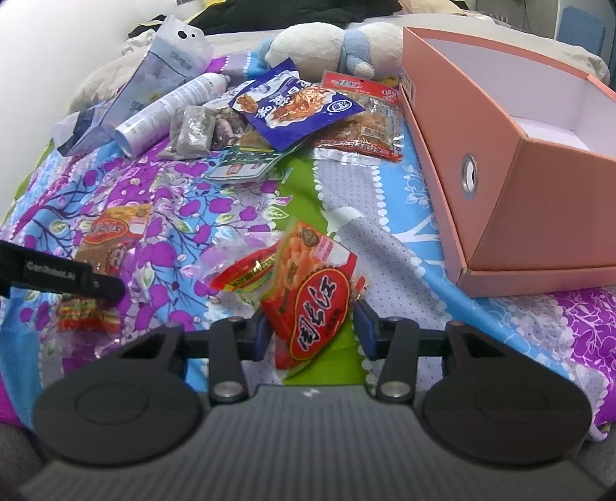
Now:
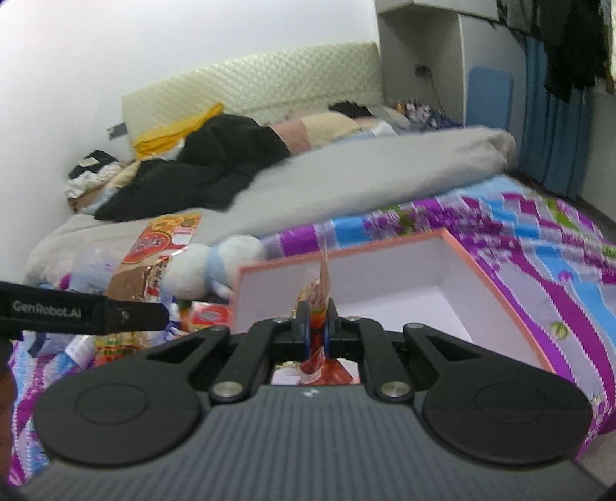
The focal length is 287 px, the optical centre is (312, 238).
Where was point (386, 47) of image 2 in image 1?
out of view
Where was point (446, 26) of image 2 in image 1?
out of view
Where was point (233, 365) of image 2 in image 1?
on the gripper
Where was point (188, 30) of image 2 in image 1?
out of view
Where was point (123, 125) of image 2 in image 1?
out of view
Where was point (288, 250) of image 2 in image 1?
hidden
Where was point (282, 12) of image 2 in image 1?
out of view
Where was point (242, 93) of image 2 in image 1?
out of view
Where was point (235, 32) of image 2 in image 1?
out of view
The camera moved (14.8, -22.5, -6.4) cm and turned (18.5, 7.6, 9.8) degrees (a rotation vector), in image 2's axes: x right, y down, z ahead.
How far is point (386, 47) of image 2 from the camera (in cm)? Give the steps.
Match in image 1: out of view, so can't triangulate
Estimated depth ~ 167.8 cm
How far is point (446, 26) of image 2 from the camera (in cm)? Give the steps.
Match in image 1: out of view, so can't triangulate
Estimated depth ~ 136.1 cm
